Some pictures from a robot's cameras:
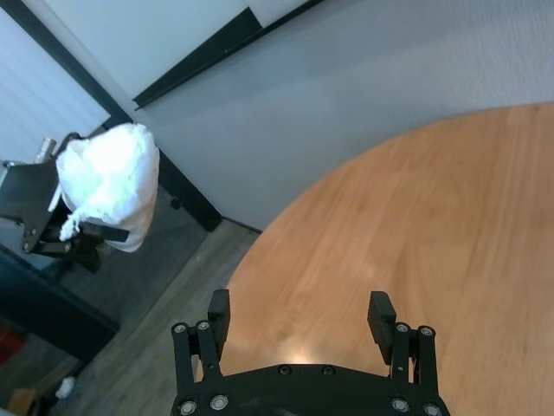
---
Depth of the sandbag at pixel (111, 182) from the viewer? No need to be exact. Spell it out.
Sixteen centimetres
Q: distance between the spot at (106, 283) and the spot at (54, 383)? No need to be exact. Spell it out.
One hundred seven centimetres
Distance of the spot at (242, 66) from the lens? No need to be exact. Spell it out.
Eighty-five centimetres
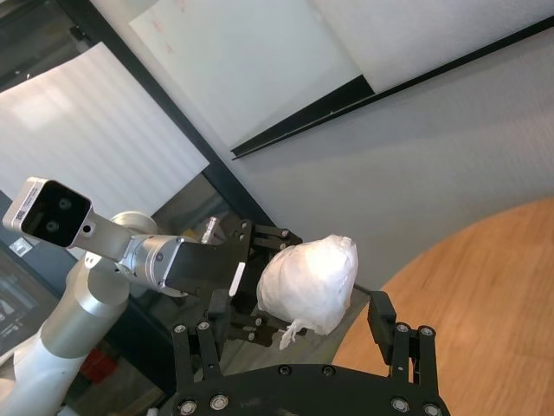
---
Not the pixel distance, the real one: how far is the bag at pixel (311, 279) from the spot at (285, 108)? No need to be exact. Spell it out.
Ninety-seven centimetres
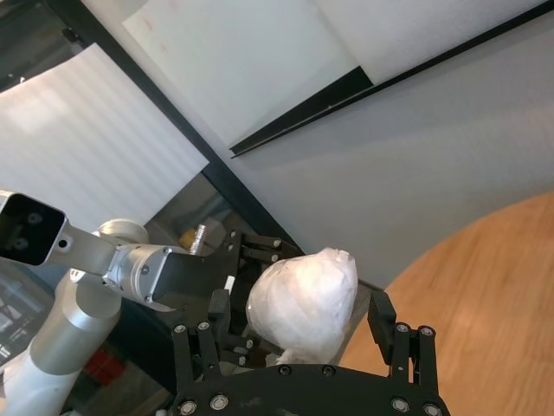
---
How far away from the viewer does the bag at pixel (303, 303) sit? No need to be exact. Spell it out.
Fourteen centimetres
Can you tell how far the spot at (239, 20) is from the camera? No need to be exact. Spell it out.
Eighty-nine centimetres
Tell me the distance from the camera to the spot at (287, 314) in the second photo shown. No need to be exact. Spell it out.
Seventeen centimetres
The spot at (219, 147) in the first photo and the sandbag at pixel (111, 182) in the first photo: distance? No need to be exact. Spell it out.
One hundred thirty-three centimetres
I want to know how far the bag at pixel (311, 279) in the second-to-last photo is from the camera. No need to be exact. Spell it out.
Sixteen centimetres
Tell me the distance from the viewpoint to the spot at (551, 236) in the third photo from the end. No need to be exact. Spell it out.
Thirty-one centimetres
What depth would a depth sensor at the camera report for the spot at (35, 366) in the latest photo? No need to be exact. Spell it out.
Forty-one centimetres
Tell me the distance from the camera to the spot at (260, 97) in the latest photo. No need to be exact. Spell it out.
One hundred thirteen centimetres
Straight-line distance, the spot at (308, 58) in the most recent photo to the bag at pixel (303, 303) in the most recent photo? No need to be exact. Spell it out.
Seventy-four centimetres
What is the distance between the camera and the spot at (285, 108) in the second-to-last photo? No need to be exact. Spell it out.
One hundred seven centimetres
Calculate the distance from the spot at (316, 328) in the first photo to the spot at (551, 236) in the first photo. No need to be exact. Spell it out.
Twenty-five centimetres
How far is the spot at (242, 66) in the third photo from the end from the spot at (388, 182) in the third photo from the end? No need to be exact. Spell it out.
Fifty-three centimetres
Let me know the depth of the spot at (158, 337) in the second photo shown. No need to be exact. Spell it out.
Two hundred thirty-two centimetres
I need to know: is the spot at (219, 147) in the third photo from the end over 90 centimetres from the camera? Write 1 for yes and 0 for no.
1
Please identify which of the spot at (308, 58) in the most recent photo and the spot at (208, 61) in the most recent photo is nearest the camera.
The spot at (308, 58) in the most recent photo
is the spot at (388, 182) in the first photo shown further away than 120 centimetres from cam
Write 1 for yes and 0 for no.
0
